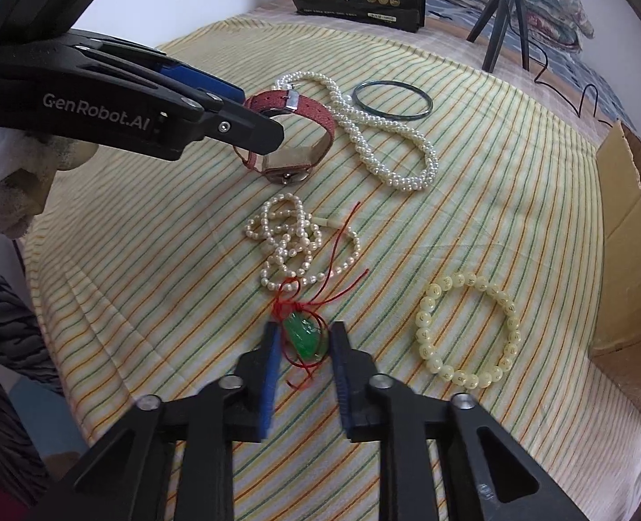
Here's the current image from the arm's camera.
Prompt: what is distance of the green jade pendant at (302, 338) to the camera
a: 222 millimetres
b: 120 millimetres
Response: b

Prompt: how far away is the point at (489, 85) from the camera in this shot
a: 140 millimetres
b: 218 millimetres
c: 340 millimetres
Response: b

Prompt: Compute the depth of the point at (159, 457) in camera coordinates.
a: 47 millimetres
b: 27 millimetres
c: 82 millimetres
Response: a

Prompt: I'd like the distance from the camera to the point at (315, 224).
a: 592 millimetres
b: 145 millimetres
c: 71 millimetres
d: 293 millimetres
Response: b

Prompt: Please determine how far apart the green jade pendant at (302, 338) and the point at (159, 457) are.
a: 51 millimetres
b: 129 millimetres
c: 32 millimetres
d: 81 millimetres
Response: d

Prompt: Please identify which of the point at (439, 328) and the point at (163, 248) is nearest the camera.
a: the point at (163, 248)
b: the point at (439, 328)
Response: b

